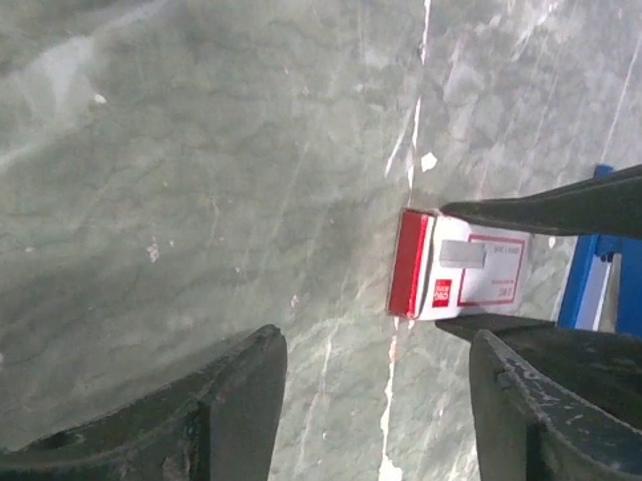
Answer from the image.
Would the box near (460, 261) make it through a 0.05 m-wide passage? yes
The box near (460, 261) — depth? 20.9 cm
